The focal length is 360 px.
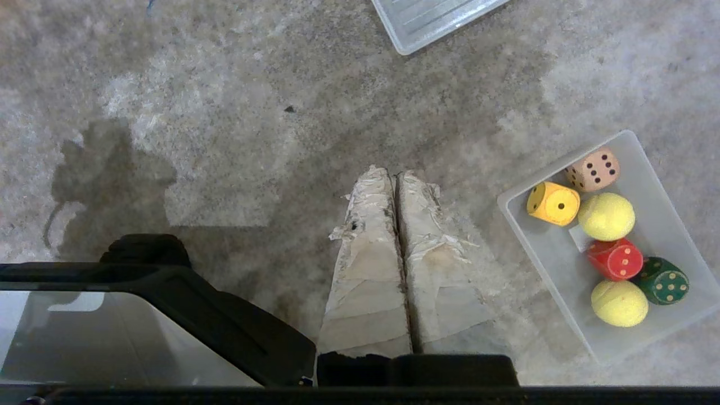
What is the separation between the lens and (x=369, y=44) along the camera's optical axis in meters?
0.511

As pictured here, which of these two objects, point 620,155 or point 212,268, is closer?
point 620,155

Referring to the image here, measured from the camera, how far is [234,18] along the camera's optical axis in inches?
20.32

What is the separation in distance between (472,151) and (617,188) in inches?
8.12

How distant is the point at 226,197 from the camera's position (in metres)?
0.552

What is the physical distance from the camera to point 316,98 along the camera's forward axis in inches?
20.64

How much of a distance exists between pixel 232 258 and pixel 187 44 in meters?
0.324

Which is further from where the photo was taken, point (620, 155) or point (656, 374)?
point (656, 374)

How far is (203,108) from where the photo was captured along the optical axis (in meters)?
0.535

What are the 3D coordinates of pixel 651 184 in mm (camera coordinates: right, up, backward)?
(366, 25, -453)

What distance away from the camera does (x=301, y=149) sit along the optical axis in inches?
21.08

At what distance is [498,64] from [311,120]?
275 mm

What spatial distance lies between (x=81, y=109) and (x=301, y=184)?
1.163 feet

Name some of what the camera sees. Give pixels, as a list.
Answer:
- clear box (664, 225)

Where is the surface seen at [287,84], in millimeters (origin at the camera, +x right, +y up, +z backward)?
(-107, 173, -524)

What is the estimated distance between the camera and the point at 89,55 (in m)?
0.534

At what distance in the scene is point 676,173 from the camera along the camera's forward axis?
514mm

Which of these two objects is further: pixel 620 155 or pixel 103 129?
pixel 103 129
